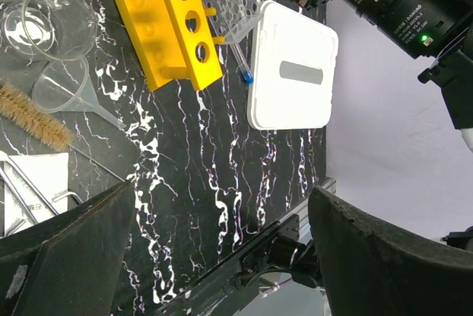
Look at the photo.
Input: If the gripper were moved to the right, would it end up farther from the brush seen at (7, 99)?
Output: Yes.
Input: Sideways direction to move the gripper toward the funnel seen at (62, 87)?
Output: left
